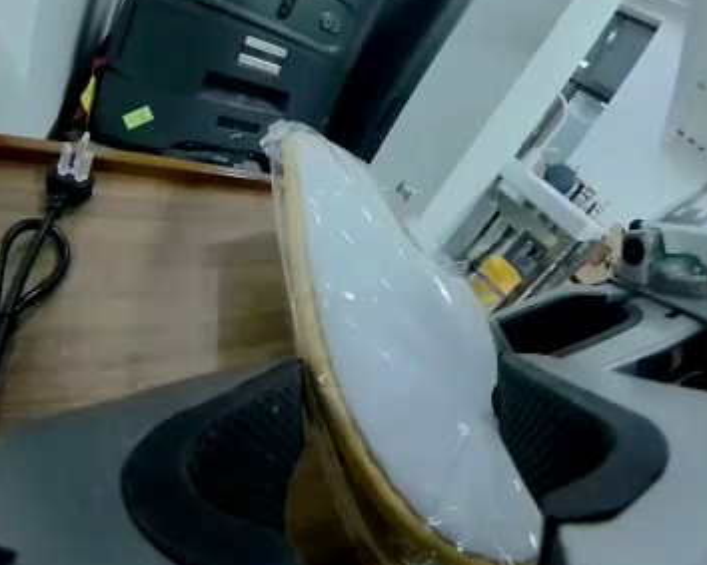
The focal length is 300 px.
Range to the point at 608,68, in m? About 3.393 m from the camera.
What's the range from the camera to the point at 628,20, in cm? Maybe 280.0 cm.
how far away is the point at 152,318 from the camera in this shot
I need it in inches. Estimated at 6.4 in.
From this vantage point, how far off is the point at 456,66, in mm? Depth: 557 mm.
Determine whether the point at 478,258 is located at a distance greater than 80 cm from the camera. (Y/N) Y.
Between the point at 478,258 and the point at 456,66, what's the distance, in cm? Best guess: 95.8 cm.
